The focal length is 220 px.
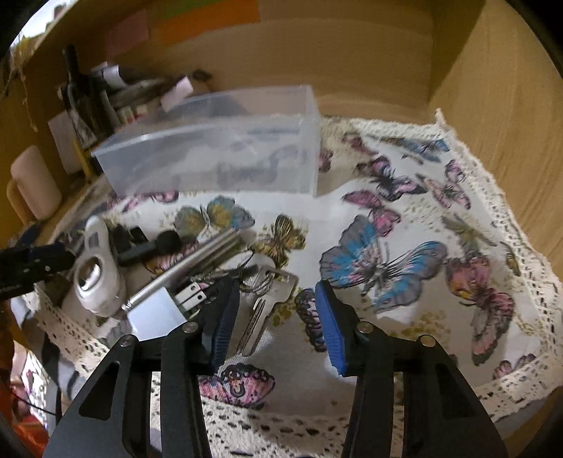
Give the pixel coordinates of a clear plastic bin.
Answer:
[218, 155]

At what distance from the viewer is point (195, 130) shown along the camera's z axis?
0.16m

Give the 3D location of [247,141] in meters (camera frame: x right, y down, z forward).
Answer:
(-0.023, -0.076, 0.166)

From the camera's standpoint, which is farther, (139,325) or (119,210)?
(119,210)

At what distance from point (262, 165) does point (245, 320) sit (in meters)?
0.13

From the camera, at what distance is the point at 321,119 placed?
0.32 metres

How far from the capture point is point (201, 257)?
148 millimetres

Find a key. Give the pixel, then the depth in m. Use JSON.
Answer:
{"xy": [264, 310], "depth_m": 0.128}

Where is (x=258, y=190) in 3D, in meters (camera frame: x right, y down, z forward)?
(-0.018, -0.042, 0.207)

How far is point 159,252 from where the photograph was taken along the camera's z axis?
6.33 inches

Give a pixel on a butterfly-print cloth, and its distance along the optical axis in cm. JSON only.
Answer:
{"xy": [404, 225], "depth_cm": 16.3}

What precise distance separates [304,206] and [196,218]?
0.322 feet

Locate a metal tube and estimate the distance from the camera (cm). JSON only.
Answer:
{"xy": [190, 267], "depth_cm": 14.4}

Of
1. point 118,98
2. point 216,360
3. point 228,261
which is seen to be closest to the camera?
point 216,360

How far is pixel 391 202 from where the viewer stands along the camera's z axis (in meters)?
0.19

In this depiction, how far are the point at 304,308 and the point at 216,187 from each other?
0.481ft

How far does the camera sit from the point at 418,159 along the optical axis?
23.6 cm

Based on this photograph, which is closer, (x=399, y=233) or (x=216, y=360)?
(x=216, y=360)

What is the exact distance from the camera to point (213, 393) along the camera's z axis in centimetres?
9.2

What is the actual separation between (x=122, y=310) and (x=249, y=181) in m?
0.16

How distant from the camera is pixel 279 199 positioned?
0.20 meters
